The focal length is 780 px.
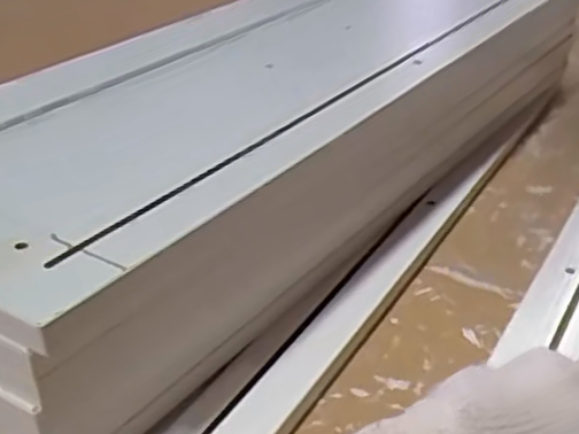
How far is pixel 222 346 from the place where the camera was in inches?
14.01

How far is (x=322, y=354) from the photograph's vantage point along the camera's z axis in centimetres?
36.7

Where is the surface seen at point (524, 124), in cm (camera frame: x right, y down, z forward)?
(19.1, -7.3, 63.8)

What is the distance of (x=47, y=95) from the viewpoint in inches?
16.11

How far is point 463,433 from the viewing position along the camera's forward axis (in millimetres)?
223

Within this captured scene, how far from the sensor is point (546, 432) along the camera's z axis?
0.22 meters

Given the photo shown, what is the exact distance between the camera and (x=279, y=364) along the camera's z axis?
35.9 cm

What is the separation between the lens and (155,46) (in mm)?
480

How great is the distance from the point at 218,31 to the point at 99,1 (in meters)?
0.79

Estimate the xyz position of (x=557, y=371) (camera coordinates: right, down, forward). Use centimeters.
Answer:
(8.3, 4.8, 23.5)

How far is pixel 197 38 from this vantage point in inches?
19.51

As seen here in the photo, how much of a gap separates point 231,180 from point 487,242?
219mm

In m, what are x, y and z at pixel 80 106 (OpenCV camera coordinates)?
(-0.109, -0.057, 0.415)

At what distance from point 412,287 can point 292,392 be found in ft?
0.41

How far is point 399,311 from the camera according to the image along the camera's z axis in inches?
16.57

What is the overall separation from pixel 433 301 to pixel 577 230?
0.360 feet
